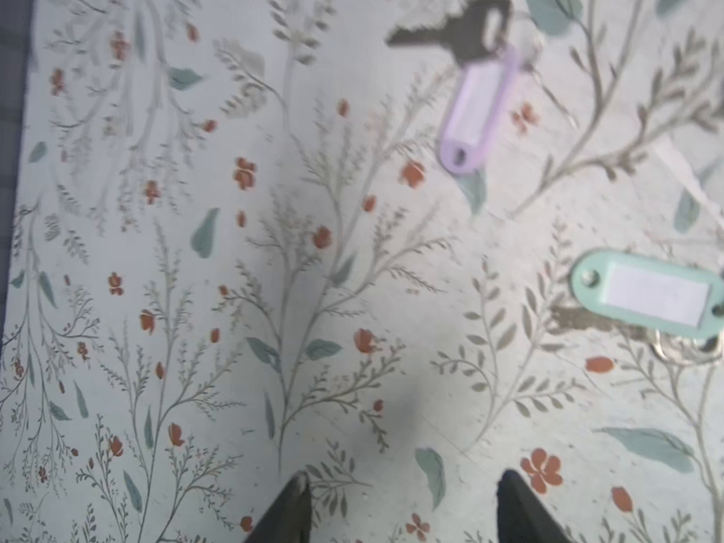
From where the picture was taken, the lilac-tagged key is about six inches away.
